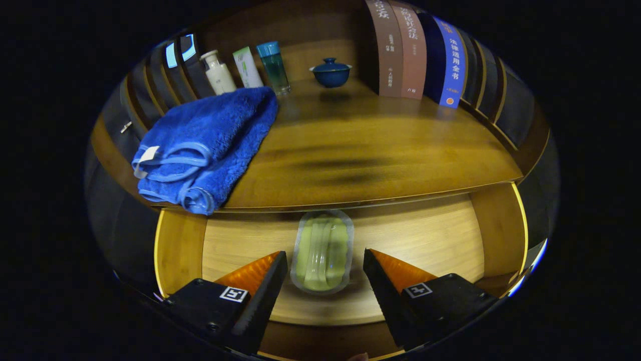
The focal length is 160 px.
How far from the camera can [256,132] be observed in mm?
164

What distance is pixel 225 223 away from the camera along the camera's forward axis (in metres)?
0.25

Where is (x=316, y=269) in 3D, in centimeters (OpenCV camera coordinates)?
(-1.1, 12.2, 18.5)

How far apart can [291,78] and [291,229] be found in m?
0.38

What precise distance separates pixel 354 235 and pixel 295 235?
8.5 centimetres

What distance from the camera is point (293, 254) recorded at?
0.685 ft

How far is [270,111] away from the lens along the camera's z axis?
0.608ft

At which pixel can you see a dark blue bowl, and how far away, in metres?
(330, 72), 0.207 metres

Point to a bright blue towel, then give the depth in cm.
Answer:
(210, 143), 10.4 cm

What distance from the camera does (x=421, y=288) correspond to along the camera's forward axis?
5.8cm

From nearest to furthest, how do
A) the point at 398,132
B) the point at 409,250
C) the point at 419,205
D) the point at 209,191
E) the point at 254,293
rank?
the point at 254,293, the point at 209,191, the point at 398,132, the point at 409,250, the point at 419,205

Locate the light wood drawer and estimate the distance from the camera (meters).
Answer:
(431, 240), 0.194 meters

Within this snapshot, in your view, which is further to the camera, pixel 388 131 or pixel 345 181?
pixel 388 131

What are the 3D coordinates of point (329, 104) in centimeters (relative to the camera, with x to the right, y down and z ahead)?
(0.6, -13.6, 20.9)

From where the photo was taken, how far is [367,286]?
0.561 feet

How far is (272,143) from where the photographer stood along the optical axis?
0.562 feet

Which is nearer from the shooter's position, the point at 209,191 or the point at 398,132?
the point at 209,191

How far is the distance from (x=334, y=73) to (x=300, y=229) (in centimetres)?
29.0

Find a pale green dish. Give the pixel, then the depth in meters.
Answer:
[322,252], 0.198 meters

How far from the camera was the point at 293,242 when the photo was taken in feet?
0.73

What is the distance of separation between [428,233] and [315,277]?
17.6cm

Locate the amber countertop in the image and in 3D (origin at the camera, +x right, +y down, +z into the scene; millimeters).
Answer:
[371,150], at (43, -39, 144)
